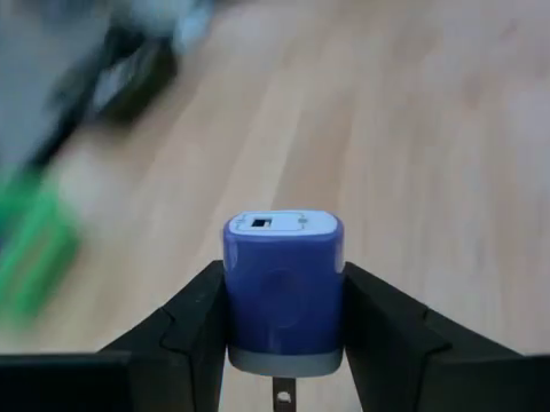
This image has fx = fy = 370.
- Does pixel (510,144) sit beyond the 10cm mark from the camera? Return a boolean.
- true
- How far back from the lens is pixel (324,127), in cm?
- I'd estimate 31.7cm.
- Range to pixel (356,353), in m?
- Approximately 0.088m.
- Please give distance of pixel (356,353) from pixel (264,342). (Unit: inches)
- Best guess: 0.9in.
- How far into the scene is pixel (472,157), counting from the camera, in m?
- About 0.256m.
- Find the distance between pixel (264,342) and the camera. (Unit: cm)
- It's 8.4cm away.
